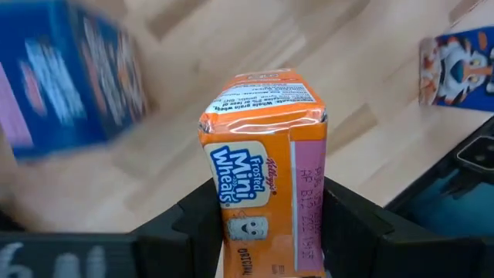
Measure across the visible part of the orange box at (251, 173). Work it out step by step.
Real span ≈ 3.6 cm
Edge pixels: (212, 173), (323, 173)
Apparent span = 323 - 212 = 111 px
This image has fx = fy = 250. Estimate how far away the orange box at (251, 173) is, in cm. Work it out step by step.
Distance from the camera = focal length * real span / apparent span = 250 * 3.6 / 111 = 8.1 cm
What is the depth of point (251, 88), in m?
0.096
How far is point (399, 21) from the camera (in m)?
0.263
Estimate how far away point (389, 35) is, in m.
0.265
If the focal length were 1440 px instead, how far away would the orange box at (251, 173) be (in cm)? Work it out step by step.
Distance from the camera = focal length * real span / apparent span = 1440 * 3.6 / 111 = 46.7 cm
